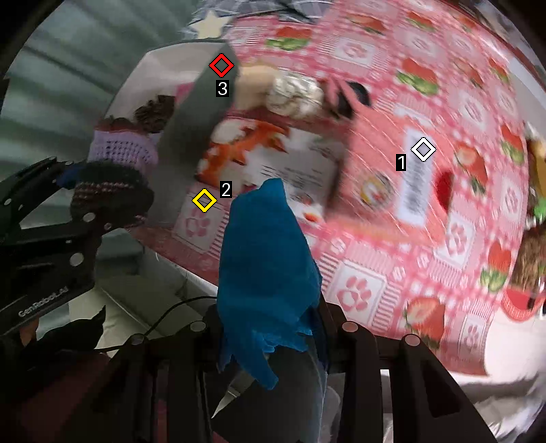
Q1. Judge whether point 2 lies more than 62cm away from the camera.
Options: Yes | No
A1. No

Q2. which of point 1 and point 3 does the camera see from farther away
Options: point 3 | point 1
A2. point 3

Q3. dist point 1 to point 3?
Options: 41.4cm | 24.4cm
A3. 24.4cm

